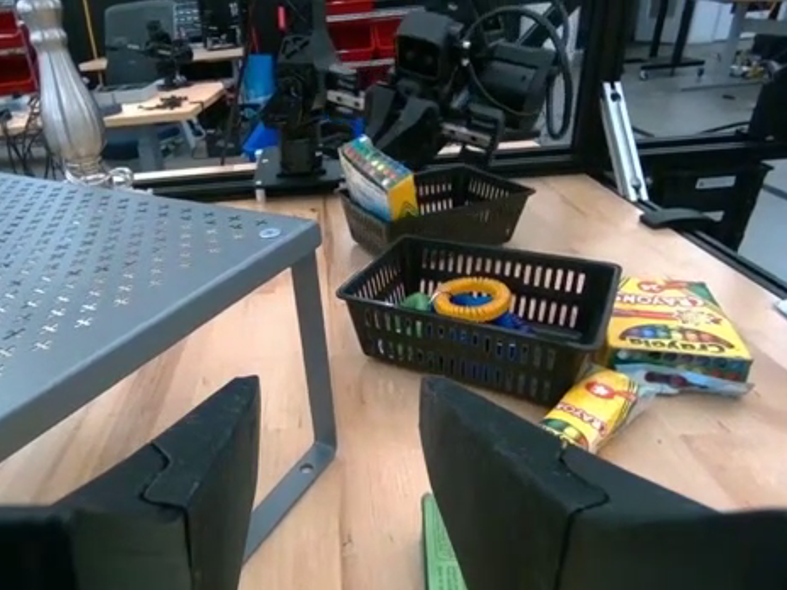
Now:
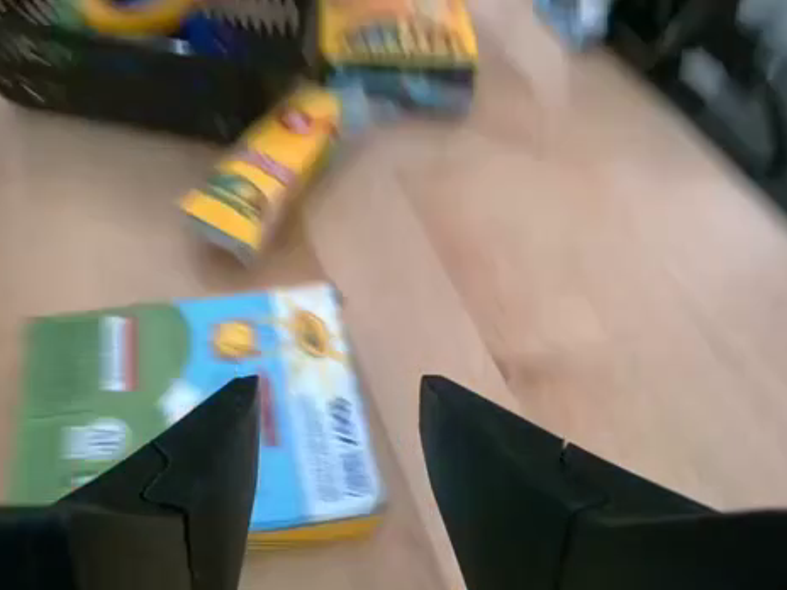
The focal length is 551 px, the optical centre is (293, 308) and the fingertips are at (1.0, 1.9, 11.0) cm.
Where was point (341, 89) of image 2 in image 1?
[628, 373]
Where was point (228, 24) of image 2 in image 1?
[526, 319]
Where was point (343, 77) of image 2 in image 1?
[628, 365]
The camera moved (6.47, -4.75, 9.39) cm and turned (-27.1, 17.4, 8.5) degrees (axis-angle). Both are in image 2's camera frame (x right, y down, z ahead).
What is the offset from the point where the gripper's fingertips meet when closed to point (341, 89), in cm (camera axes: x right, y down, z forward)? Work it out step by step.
Match in image 1: (628, 373)
Lens distortion: small
With the camera's turn undone = (628, 373) rotated by (27.1, -17.4, -8.5) degrees = (430, 74)
Parallax in x = 430 - 341 = 89 px
Pixels from centre = 430 - 293 = 137 px
Depth = (focal length * move right - pixels from centre * move ahead) / parallax = (551 * 6.47 - 137 * 9.39) / 89 = (3564.97 - 1286.43) / 89 = 2278.54 / 89 = 25.6 cm
Right of the camera = (x - centre x) * depth / focal length = (341 - 293) * 25.6 / 551 = 2.2 cm
Down from the camera = (y - centre y) * depth / focal length = (89 - 308) * 25.6 / 551 = -10.2 cm
Offset = (right, down, depth) - fingertips = (2.2, -10.2, 25.6) - (1.0, 1.9, 11.0) = (1.2, -12.1, 14.6) cm
Between the fingers? no
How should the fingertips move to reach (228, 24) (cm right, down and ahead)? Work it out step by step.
Match in image 1: (526, 319)
Lens distortion: small
With the camera's turn undone = (526, 319) rotated by (27.1, -17.4, -8.5) degrees = (339, 24)
Parallax in x = 339 - 228 = 111 px
Pixels from centre = 339 - 293 = 46 px
Depth = (focal length * move right - pixels from centre * move ahead) / parallax = (551 * 6.47 - 46 * 9.39) / 111 = (3564.97 - 431.94) / 111 = 3133.03 / 111 = 28.2 cm
Right of the camera: about -3.4 cm
Down from the camera: about -14.7 cm
Offset = (right, down, depth) - fingertips = (-3.4, -14.7, 28.2) - (1.0, 1.9, 11.0) = (-4.4, -16.6, 17.2) cm
Between the fingers? no
